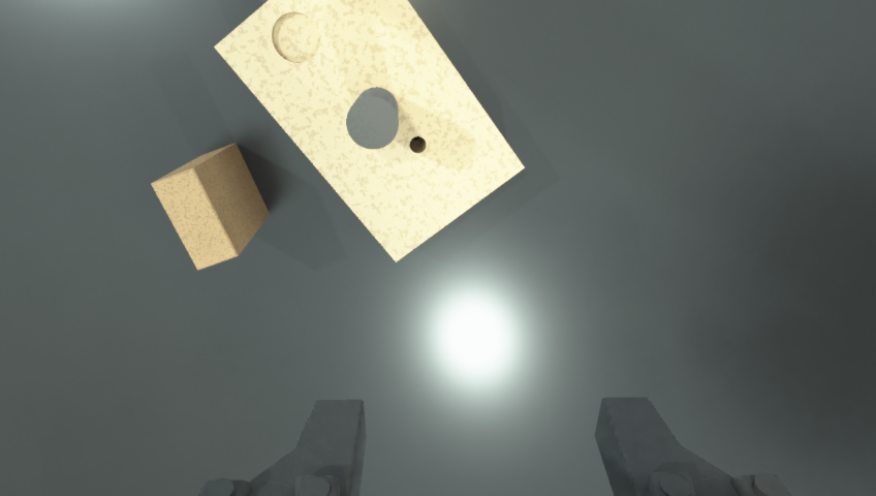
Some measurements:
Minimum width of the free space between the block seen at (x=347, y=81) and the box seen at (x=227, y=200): 4.3 cm
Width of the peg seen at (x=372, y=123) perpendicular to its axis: 2.5 cm
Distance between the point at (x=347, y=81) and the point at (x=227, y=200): 9.8 cm
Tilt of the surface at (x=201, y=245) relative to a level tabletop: 0°
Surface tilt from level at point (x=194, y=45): 0°
